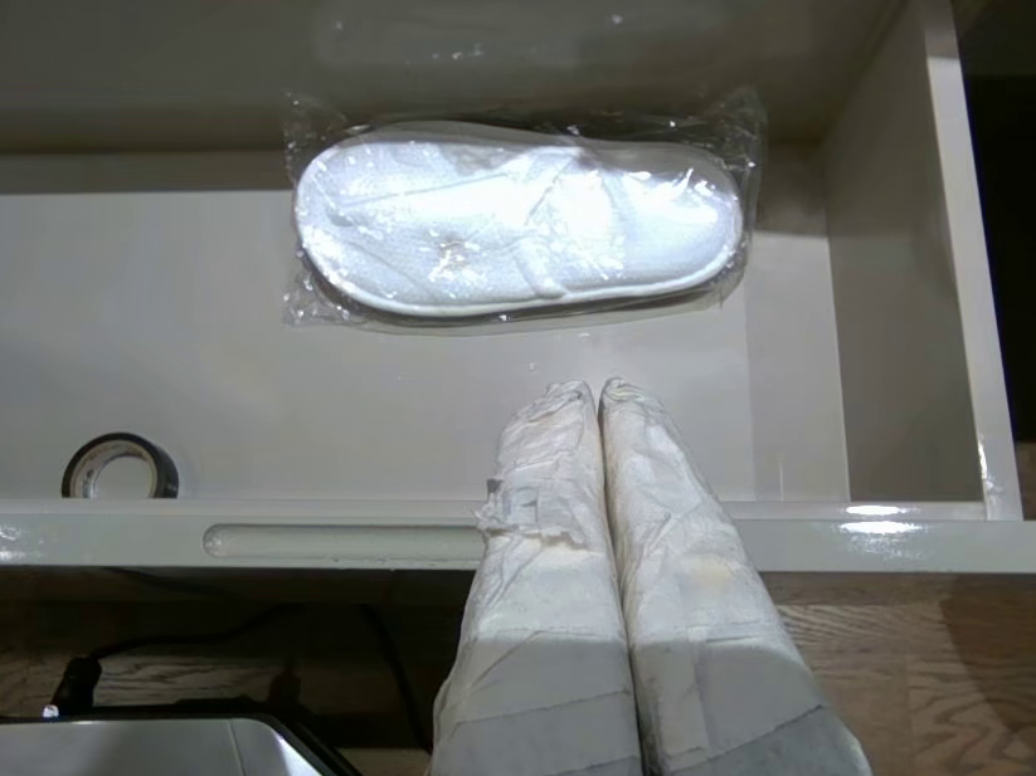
### What is the true length of the plastic wrap at x=491, y=218, not its size in pixels, in mm? Just the number.
284

### Not the length, the width: how wide is the plastic wrap at x=491, y=218, in mm? Just the number.
134

